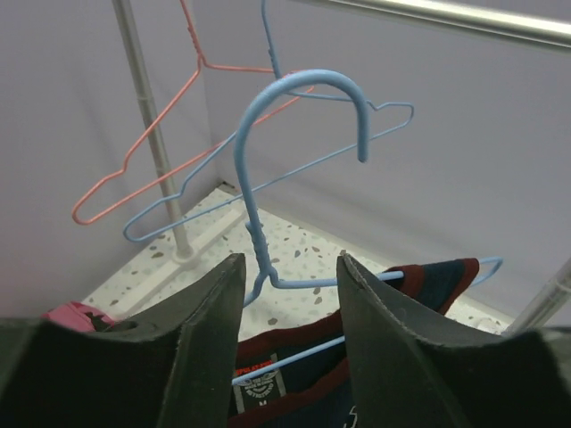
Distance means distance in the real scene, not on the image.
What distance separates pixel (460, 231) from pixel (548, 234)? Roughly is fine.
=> I get 0.14 meters.
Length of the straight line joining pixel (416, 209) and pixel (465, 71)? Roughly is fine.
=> Roughly 0.27 meters in a straight line.
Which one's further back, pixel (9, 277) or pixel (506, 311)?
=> Pixel (506, 311) is more distant.
